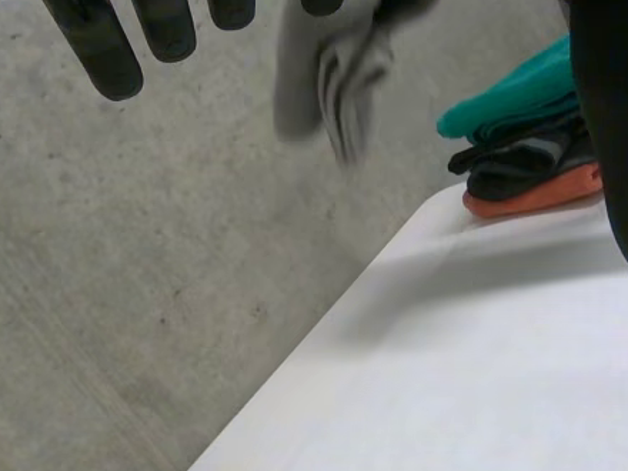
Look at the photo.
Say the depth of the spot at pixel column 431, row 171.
Approx. 106 cm
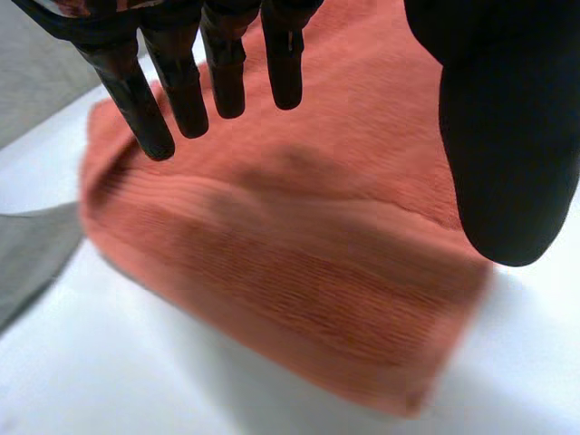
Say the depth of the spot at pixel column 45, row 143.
Approx. 48 cm
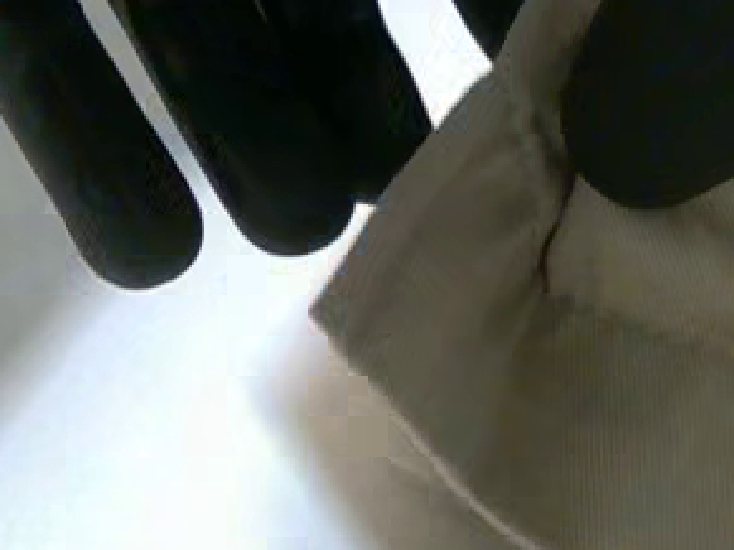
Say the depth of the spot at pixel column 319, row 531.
Approx. 30 cm
